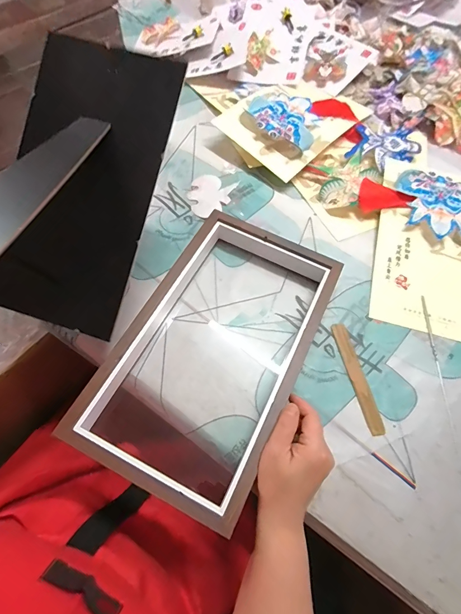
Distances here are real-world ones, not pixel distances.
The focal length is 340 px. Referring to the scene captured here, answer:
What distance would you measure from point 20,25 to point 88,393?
0.455 metres

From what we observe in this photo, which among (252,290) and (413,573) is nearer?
(413,573)

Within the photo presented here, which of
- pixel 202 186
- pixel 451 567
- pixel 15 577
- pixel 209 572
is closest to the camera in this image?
pixel 15 577

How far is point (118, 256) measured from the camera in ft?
1.250

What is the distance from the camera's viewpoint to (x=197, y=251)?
1.528ft

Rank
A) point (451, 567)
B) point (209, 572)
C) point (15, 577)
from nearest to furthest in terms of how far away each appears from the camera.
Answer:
1. point (15, 577)
2. point (451, 567)
3. point (209, 572)

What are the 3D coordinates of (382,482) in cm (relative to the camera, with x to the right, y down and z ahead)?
(17.0, 19.6, 38.1)

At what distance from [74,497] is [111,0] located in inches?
27.40

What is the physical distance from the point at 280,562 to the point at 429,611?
169 millimetres

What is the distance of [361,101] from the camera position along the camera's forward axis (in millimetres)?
734

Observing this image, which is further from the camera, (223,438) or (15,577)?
(223,438)

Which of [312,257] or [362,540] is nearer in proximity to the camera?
[362,540]

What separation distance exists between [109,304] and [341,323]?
0.303m

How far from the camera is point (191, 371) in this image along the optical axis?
1.414ft

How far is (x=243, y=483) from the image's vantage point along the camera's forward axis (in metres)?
0.334

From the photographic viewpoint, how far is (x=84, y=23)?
486mm

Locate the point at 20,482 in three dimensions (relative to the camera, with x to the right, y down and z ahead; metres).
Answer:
(-0.277, 0.231, 0.449)

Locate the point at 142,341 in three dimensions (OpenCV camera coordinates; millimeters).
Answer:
(-111, 44, 429)

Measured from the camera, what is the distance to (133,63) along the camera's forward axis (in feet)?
1.249

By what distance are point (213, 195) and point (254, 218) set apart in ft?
0.271

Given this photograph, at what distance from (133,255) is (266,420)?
235 mm

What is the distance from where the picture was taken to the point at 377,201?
22.29 inches

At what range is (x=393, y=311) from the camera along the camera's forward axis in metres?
0.490
